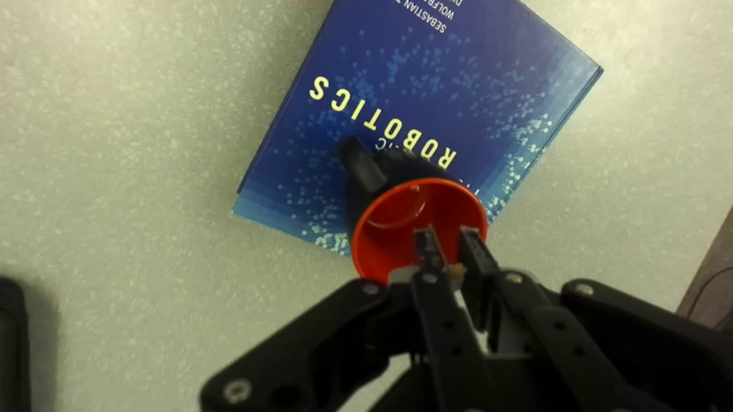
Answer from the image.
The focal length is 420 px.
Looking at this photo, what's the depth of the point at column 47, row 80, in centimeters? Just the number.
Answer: 28.7
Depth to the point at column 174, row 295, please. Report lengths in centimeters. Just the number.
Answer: 38.3
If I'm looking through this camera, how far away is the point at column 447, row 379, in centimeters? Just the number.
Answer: 7.9
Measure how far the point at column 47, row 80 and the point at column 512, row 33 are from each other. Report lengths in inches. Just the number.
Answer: 12.7
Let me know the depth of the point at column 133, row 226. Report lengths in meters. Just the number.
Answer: 0.346
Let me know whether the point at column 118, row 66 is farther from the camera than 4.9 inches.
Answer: yes
